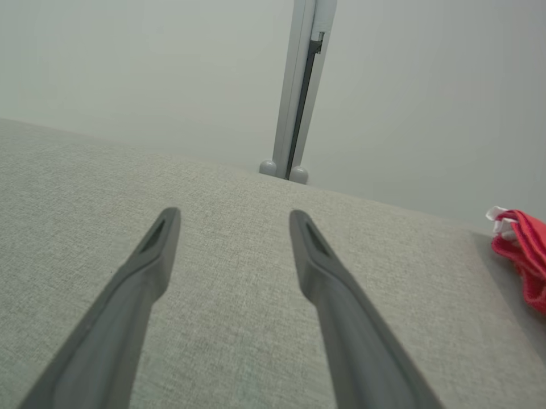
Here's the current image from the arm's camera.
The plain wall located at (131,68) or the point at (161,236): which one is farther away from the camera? The plain wall located at (131,68).
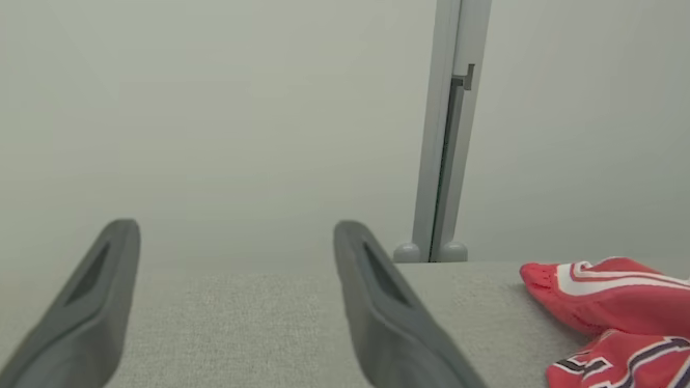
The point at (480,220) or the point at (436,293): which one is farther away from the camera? The point at (480,220).
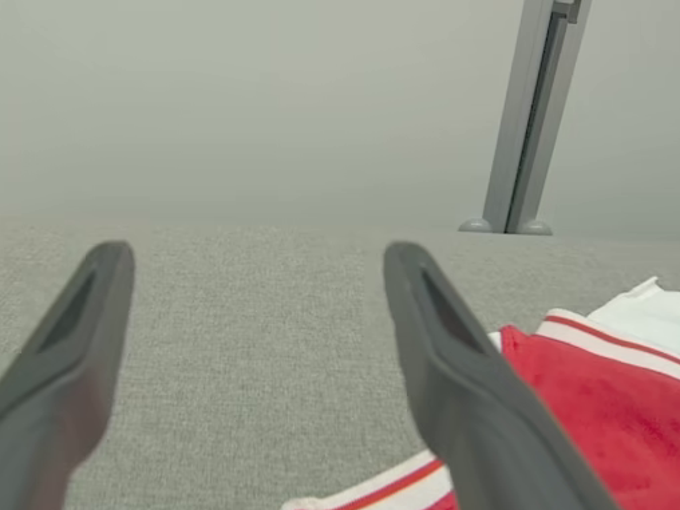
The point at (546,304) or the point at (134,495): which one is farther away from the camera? The point at (546,304).
